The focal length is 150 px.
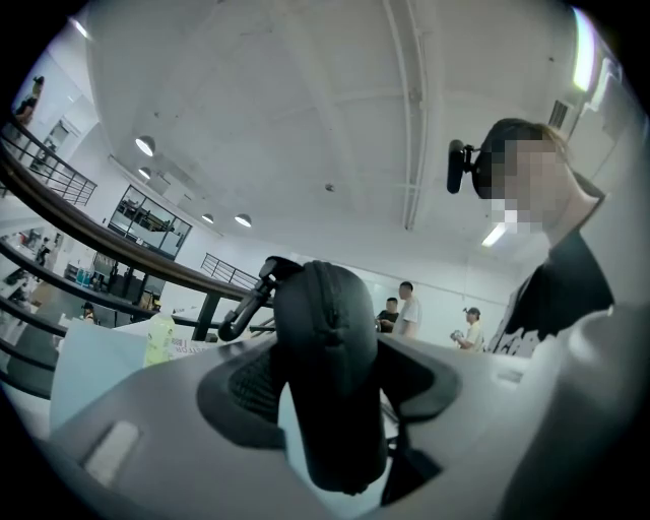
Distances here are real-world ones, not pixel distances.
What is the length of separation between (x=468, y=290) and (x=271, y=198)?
233.07 inches

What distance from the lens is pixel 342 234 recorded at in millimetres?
4195

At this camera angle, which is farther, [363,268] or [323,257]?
[323,257]

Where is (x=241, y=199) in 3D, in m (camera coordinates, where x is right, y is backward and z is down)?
(-3.227, -4.928, -2.186)

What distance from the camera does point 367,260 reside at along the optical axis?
146.58 inches

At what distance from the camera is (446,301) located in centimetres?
274.9

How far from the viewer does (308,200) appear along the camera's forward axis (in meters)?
4.341

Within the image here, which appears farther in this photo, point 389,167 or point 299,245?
point 299,245

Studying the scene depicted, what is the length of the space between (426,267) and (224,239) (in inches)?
305.30

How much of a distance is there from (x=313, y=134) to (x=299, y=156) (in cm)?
71.7

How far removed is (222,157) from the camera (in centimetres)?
334.4

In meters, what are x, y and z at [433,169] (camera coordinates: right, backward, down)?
(1.626, -1.922, -1.418)

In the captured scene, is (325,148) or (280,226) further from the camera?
(280,226)

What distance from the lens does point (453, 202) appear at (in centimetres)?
239.5

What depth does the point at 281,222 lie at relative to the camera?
16.875 feet

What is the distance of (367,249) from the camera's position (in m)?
3.816

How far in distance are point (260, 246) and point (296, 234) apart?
150.1cm

